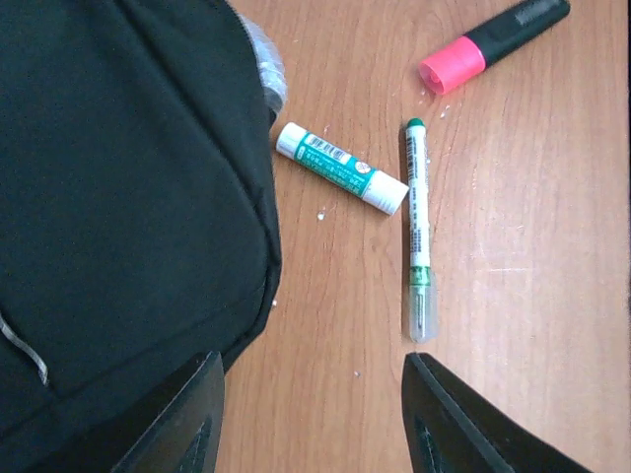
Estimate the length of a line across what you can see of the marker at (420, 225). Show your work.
Physical span ≈ 13.3 cm
Endpoints: (419, 119), (423, 341)
Span in pixels = sqrt((423 - 419)^2 + (341 - 119)^2) = 222 px
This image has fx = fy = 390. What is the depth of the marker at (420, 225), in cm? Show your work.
Distance = focal length * physical span / span in pixels = 390 * 13.3 / 222 = 23.4 cm
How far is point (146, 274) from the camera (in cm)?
14.6
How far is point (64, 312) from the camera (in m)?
0.15
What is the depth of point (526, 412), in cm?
21.4
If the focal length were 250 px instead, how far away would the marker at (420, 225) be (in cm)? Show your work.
Distance = focal length * physical span / span in pixels = 250 * 13.3 / 222 = 15.0 cm
